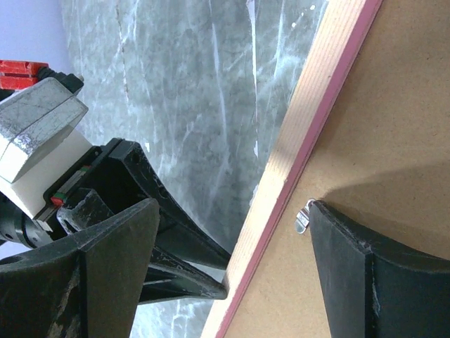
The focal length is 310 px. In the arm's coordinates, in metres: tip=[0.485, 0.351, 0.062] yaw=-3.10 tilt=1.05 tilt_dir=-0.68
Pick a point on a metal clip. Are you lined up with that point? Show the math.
Metal clip: pixel (301, 223)
Where the gripper would land, going straight down: (271, 195)
Error right in the picture ≈ 0.014 m
Error up in the picture ≈ -0.015 m
Picture right, in the arm's axes = (cos(yaw), sin(yaw)) = (cos(-3.10), sin(-3.10)) = (-0.999, -0.042)
Picture up, in the arm's axes = (-sin(yaw), cos(yaw)) = (0.042, -0.999)
Move = error right * picture right + error up * picture up = 0.014 * (-0.999, -0.042) + (-0.015) * (0.042, -0.999) = (-0.015, 0.014) m
Goal = tip + move = (0.485, 0.351) + (-0.015, 0.014) = (0.470, 0.365) m
Distance to move = sqrt((-0.015)^2 + 0.014^2) = 0.021 m
Lined up (within 0.02 m)? 0.021 >= 0.02, so no
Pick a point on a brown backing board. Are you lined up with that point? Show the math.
Brown backing board: pixel (423, 163)
Where the gripper would land, going straight down: (271, 195)
Error right in the picture ≈ 0.068 m
Error up in the picture ≈ 0.028 m
Picture right, in the arm's axes = (cos(yaw), sin(yaw)) = (cos(-3.10), sin(-3.10)) = (-0.999, -0.042)
Picture up, in the arm's axes = (-sin(yaw), cos(yaw)) = (0.042, -0.999)
Move = error right * picture right + error up * picture up = 0.068 * (-0.999, -0.042) + 0.028 * (0.042, -0.999) = (-0.067, -0.031) m
Goal = tip + move = (0.485, 0.351) + (-0.067, -0.031) = (0.418, 0.320) m
Distance to move = sqrt((-0.067)^2 + (-0.031)^2) = 0.074 m
Lined up (within 0.02 m)? 0.074 >= 0.02, so no
